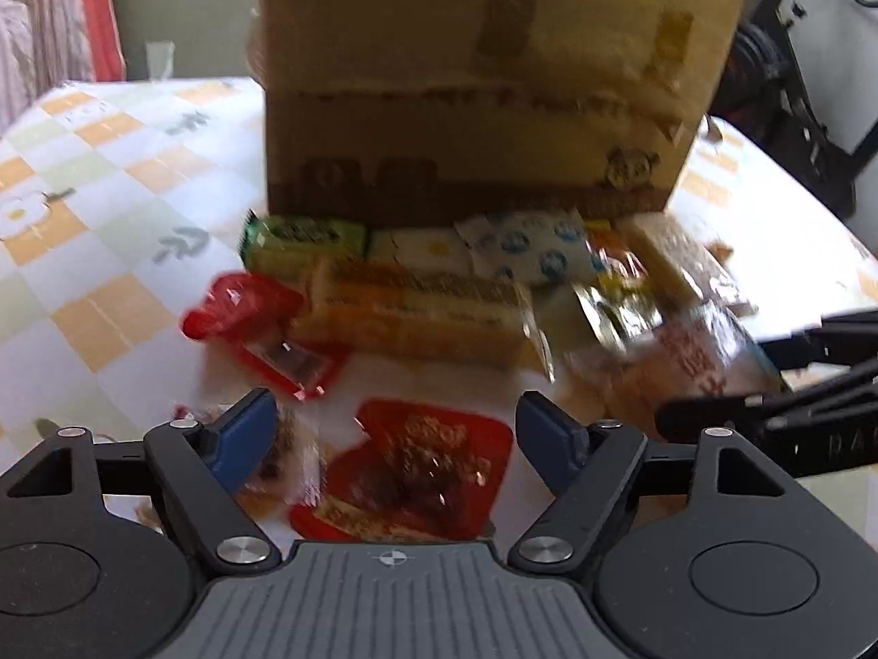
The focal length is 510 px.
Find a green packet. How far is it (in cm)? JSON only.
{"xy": [276, 244], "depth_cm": 26.9}
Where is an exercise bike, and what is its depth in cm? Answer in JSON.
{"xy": [760, 96], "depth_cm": 125.6}
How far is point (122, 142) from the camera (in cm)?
37.3
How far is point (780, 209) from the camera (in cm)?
42.7
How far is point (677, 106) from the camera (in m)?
0.285
